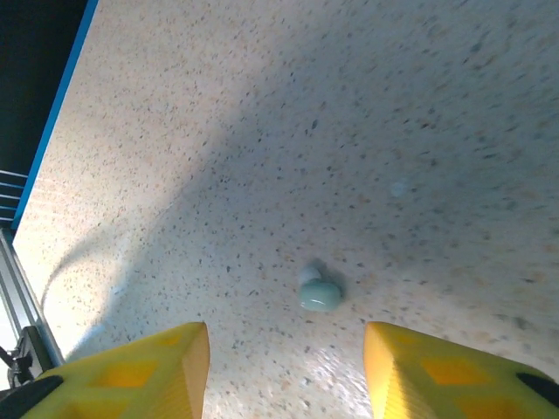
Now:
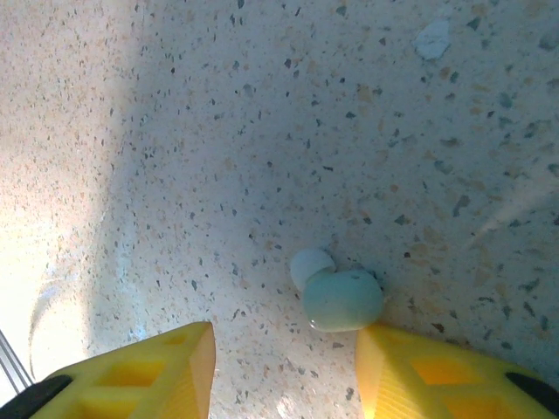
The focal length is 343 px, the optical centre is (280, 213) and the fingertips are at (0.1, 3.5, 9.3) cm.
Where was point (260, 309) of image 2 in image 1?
[269, 293]
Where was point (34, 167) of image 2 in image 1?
[117, 150]
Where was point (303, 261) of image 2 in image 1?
[304, 272]
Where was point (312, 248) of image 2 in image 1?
[311, 266]
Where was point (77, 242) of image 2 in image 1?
[138, 215]
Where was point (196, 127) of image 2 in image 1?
[263, 178]
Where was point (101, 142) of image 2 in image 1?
[188, 158]
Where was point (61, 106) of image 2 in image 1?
[162, 121]
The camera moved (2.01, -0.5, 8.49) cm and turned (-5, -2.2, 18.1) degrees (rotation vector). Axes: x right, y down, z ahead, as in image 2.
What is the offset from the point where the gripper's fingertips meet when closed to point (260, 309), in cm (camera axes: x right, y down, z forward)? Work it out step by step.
Same point in image 1: (269, 293)
Lens distortion: small
With the camera's turn undone = (269, 293) rotated by (5, 2.2, -18.1) degrees = (302, 260)
Parallax in y = 260 - 309 = -49 px
Pixels from centre = 260 - 213 = 47 px
Depth = (focal length · move down - pixels from centre · move ahead) / parallax = (343 · (-0.5) - 47 · 8.49) / (-49) = (-171.5 - 399.03) / (-49) = -570.53 / (-49) = 11.6 cm
Right of the camera = (x - centre x) · depth / focal length = (260 - 280) · 11.6 / 343 = -0.7 cm
Down from the camera = (y - centre y) · depth / focal length = (309 - 213) · 11.6 / 343 = 3.2 cm
From the fingertips = (right, down, depth) - fingertips = (-0.7, 3.2, 11.6) - (0.1, 3.5, 9.3) = (-0.8, -0.3, 2.3) cm
Between the fingers? no
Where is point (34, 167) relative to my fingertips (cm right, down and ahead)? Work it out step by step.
Same point in image 1: (117, 150)
Lens distortion: small
With the camera's turn undone = (117, 150) rotated by (5, 2.2, -18.1) degrees = (115, 172)
Parallax in x = 115 - 34 = 81 px
Pixels from centre = 115 - 280 = -165 px
Depth = (focal length · move right - pixels from centre · move ahead) / parallax = (343 · 2.01 - (-165) · 8.49) / 81 = (689.43 - (-1400.85)) / 81 = 2090.28 / 81 = 25.8 cm
Right of the camera ≈ -18.8 cm
Down from the camera ≈ -3.5 cm
From the fingertips = (right, down, depth) - fingertips = (-18.8, -3.5, 25.8) - (0.1, 3.5, 9.3) = (-18.9, -7.0, 16.5) cm
Between the fingers? no
